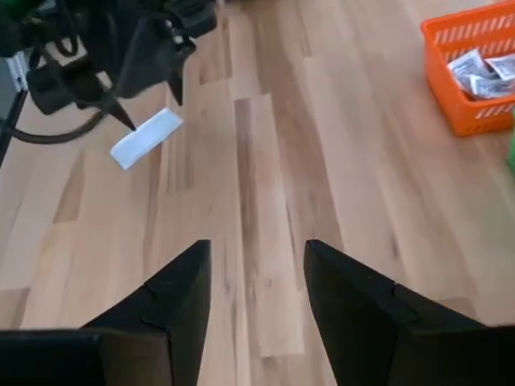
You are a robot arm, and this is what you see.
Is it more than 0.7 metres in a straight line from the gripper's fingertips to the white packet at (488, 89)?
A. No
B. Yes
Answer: A
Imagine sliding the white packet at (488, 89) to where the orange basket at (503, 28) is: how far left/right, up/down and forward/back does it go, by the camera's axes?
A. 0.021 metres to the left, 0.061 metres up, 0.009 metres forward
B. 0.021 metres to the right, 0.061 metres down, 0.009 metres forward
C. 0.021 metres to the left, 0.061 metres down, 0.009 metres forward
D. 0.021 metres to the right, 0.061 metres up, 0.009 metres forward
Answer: D
